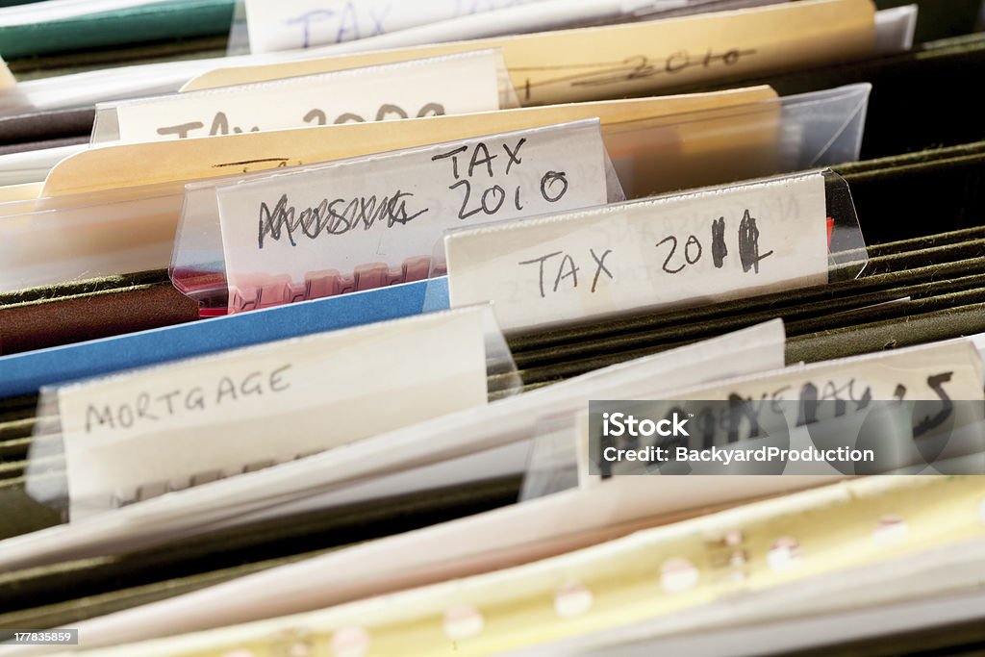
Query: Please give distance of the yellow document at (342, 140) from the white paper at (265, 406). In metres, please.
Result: 0.041m.
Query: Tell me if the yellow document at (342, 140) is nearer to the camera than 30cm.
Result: Yep.
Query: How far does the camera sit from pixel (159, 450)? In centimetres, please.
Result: 13.5cm.
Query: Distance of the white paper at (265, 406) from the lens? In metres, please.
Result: 0.136m.
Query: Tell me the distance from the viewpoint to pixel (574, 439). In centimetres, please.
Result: 13.6cm.
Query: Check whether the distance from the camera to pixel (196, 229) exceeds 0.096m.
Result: Yep.
